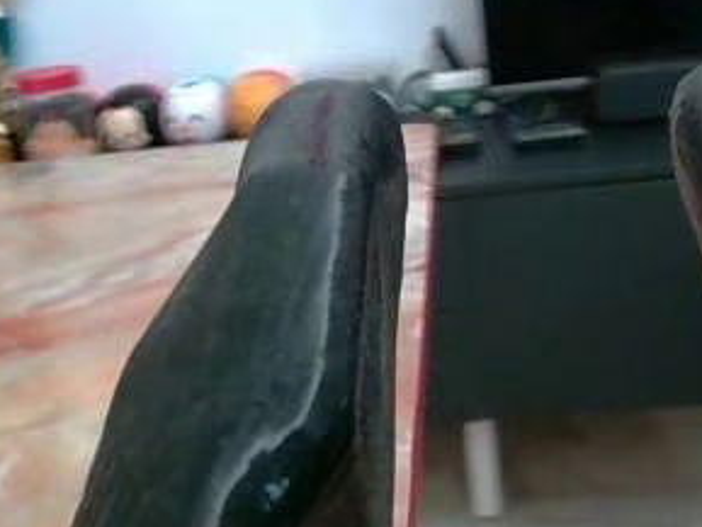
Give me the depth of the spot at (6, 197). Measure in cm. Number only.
86.0
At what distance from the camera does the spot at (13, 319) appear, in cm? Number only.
58.6
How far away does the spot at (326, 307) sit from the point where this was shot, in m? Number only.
0.063
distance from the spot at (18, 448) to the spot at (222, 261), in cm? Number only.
40.3
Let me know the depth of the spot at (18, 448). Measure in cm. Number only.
44.2
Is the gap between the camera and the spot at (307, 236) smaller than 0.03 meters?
No
